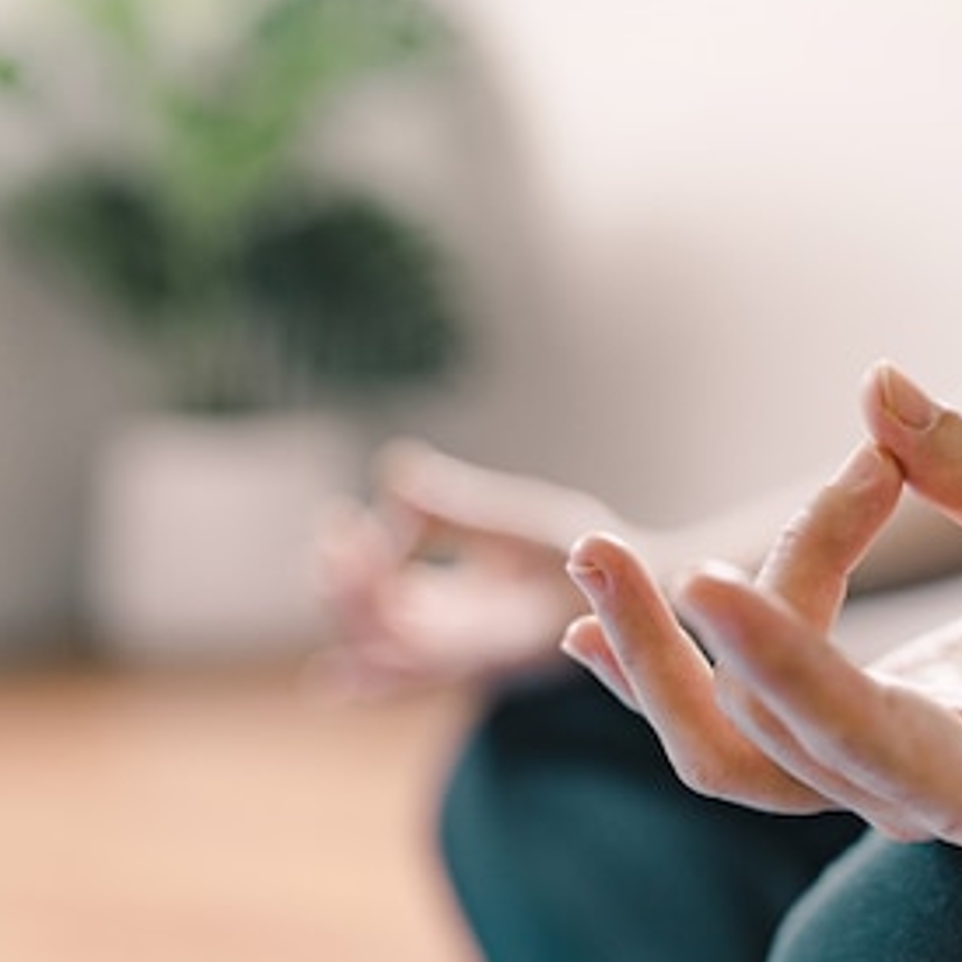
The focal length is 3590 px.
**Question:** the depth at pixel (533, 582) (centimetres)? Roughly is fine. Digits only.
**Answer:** 143

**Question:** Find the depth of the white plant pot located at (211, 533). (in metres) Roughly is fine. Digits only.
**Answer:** 3.23

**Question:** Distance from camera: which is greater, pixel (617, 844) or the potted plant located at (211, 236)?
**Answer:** potted plant located at (211, 236)

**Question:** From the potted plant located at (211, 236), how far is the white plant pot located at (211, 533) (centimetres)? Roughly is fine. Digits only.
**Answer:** 27

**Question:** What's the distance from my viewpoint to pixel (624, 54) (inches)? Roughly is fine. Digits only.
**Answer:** 123

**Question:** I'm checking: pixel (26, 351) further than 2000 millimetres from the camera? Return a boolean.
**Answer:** True

